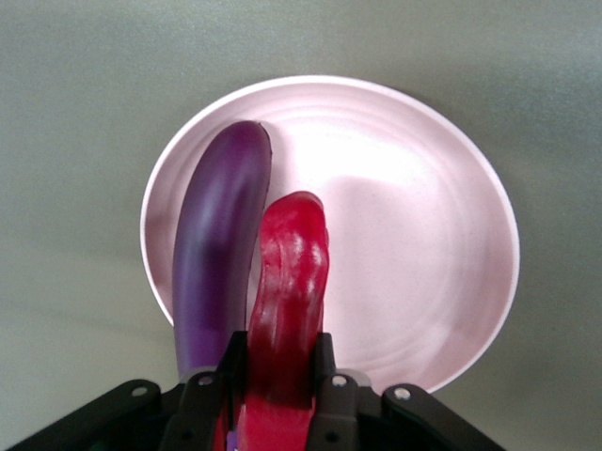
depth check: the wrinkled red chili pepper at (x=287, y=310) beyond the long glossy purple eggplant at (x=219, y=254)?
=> No.
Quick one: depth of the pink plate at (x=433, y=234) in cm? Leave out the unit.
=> 19
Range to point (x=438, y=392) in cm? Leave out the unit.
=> 25
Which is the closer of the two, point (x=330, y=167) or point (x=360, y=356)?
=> point (x=330, y=167)
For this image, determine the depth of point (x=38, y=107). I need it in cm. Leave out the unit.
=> 21
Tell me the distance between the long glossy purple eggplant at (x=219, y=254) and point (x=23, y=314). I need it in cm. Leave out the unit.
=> 23
